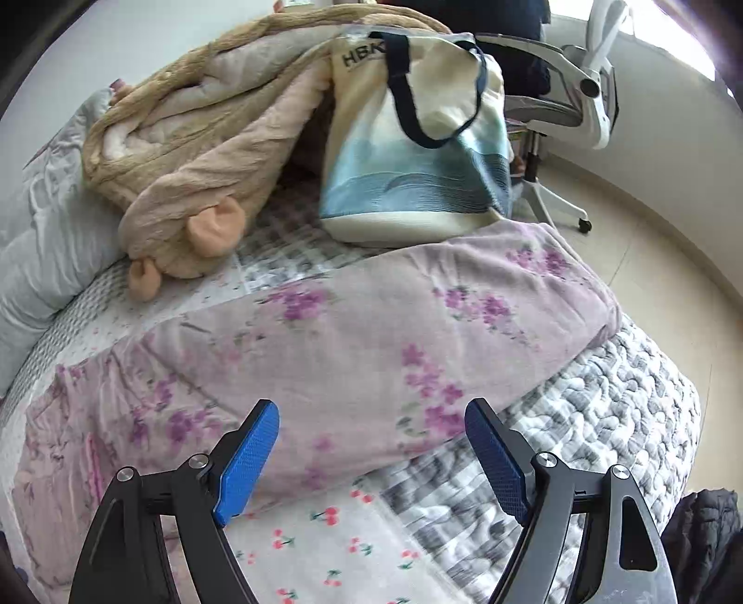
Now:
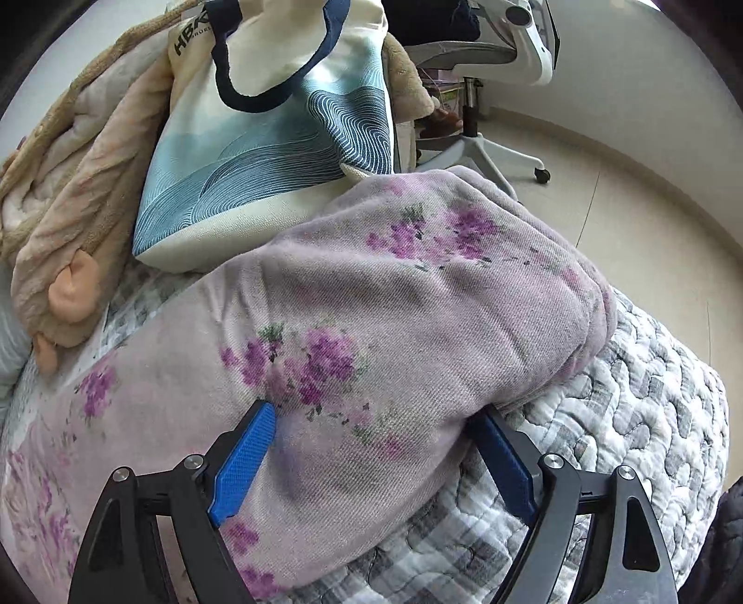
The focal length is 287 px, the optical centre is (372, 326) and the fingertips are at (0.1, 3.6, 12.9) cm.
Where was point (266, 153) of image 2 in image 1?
[430, 179]
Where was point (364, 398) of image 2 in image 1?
[518, 327]
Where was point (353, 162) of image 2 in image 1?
[495, 207]
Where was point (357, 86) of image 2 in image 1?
[492, 151]
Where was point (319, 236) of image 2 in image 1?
[482, 246]
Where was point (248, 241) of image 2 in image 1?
[419, 236]
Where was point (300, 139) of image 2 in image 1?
[454, 177]
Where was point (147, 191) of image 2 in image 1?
[336, 174]
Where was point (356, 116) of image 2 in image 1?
[492, 174]
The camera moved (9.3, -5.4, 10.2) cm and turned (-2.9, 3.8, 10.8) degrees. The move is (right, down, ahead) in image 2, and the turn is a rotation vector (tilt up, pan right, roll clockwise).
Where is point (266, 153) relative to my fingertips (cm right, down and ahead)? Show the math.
Match in image 1: (430, 179)
Lens distortion: too large to triangulate
Depth by eye: about 17.6 cm
Right of the camera: about -8.0 cm
Down from the camera: about -13.0 cm
Offset = (right, down, depth) - fingertips = (-8.0, -13.0, 17.6) - (0.1, 3.6, 12.9) = (-8.1, -16.6, 4.7) cm
Between the fingers? no
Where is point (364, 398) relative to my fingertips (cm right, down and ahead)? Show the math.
Match in image 1: (518, 327)
Lens distortion: too large to triangulate
Depth by eye: about 9.6 cm
Right of the camera = (x - centre x) * depth / focal length = (364 - 372) * 9.6 / 287 = -0.3 cm
Down from the camera = (y - centre y) * depth / focal length = (398 - 326) * 9.6 / 287 = 2.4 cm
Offset = (right, down, depth) - fingertips = (-0.3, 2.4, 9.6) - (0.1, 3.6, 12.9) = (-0.4, -1.2, -3.3) cm
Between the fingers? no
